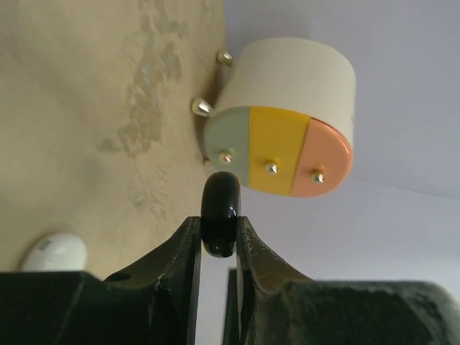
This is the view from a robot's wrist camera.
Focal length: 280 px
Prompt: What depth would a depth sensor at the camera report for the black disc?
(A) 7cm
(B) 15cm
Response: (B) 15cm

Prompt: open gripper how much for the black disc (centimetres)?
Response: 2cm

